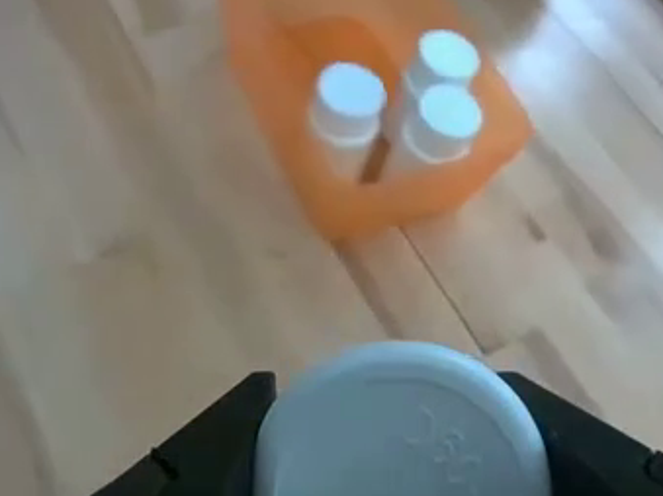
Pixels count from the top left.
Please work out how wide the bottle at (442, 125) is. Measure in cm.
Approximately 3.8 centimetres.
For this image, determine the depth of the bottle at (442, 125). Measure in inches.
About 13.1 inches.
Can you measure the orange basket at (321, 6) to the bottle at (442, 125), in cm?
18.1 centimetres or so.
